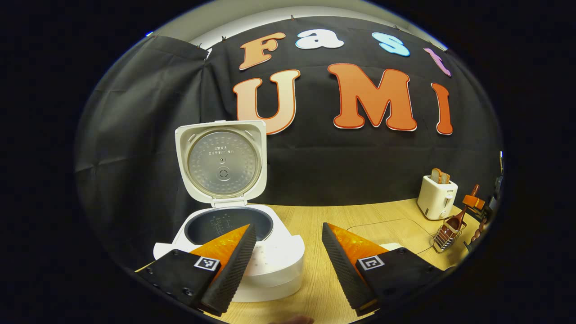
What's the depth of point (x=269, y=216) in this frame? In centimeters, please. Just the number.
Answer: 30.9
Camera-to-table at (x=311, y=225) range? In centimeters, please. Just the number.
Answer: 51.0
What is the depth value of point (x=168, y=199)? In centimeters, please. Just the number.
Answer: 49.3
Which one is more distant from the lens: point (x=261, y=221) or point (x=385, y=147)?
Answer: point (x=385, y=147)
